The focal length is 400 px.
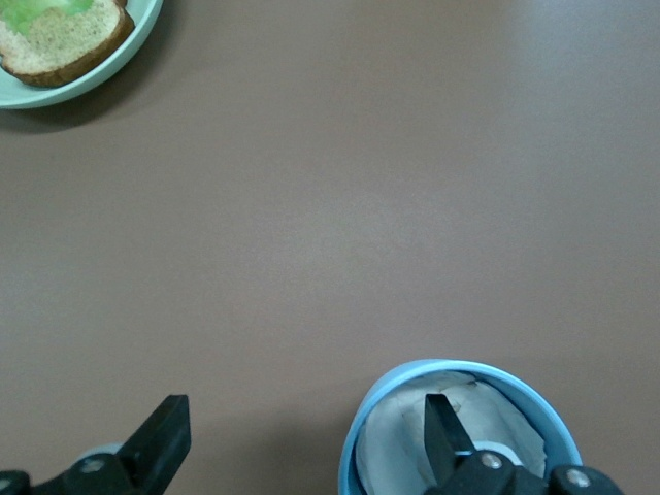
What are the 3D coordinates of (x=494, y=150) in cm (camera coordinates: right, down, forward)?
(10.2, -6.4, 25.1)

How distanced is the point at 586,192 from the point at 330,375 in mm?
190

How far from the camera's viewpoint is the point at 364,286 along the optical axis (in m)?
0.242

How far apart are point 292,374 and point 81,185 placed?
7.52 inches

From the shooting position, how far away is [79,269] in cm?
25.8

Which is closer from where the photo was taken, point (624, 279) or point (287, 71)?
point (624, 279)

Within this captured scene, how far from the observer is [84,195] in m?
0.268

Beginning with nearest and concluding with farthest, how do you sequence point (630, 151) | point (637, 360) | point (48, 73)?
point (637, 360) → point (630, 151) → point (48, 73)

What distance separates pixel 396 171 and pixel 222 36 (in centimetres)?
16.0

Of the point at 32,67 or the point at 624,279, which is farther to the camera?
the point at 32,67

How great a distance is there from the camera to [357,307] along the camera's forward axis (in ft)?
0.786

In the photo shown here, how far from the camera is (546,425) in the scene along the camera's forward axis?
0.160 m

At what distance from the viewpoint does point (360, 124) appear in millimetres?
261

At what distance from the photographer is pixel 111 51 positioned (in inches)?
10.74

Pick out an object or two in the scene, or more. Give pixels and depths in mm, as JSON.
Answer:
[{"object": "plate", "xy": [140, 41], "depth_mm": 265}]

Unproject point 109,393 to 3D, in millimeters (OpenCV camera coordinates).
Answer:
(-136, 86, 242)

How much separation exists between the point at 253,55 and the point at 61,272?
7.67 inches

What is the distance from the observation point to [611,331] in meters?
0.226
